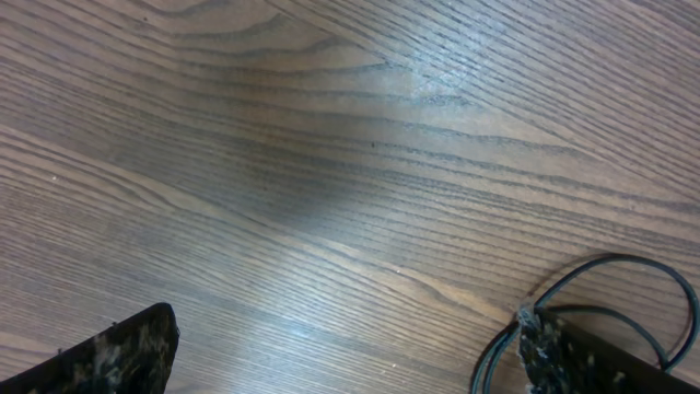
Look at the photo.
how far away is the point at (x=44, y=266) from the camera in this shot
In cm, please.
24.5 cm
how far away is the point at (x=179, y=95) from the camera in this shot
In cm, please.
20.8 cm
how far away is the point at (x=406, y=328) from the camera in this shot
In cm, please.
27.0 cm
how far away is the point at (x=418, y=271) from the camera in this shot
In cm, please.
25.2 cm
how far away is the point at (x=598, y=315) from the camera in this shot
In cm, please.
26.9 cm
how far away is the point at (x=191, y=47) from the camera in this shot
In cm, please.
19.9 cm
